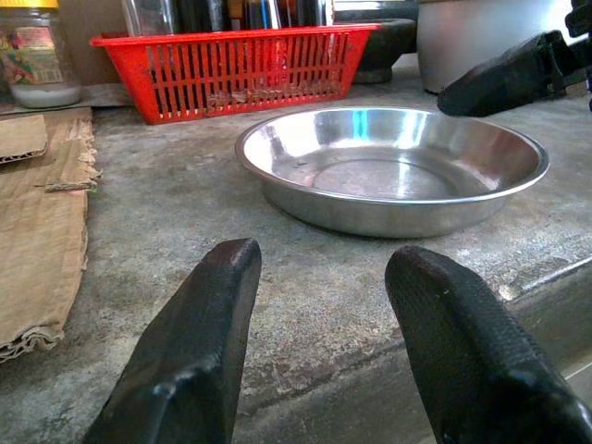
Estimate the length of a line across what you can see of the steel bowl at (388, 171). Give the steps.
Physical size ≈ 13.3 cm
Edge pixels: (242, 163), (536, 181)
Size in pixels = √((536 − 242)² + (181 − 163)²) = 295 px
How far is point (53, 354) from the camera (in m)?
0.118
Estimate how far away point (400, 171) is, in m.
0.246
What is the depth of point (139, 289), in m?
0.148
